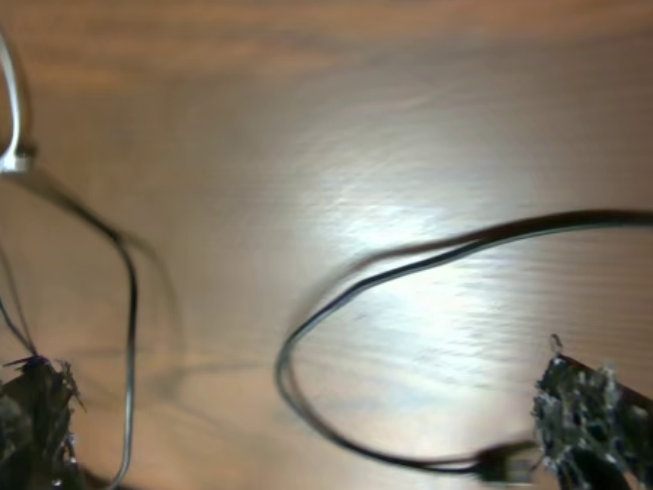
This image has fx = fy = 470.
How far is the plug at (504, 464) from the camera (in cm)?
25.1
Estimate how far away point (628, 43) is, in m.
0.153
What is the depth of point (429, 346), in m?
0.243
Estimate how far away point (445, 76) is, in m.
0.177
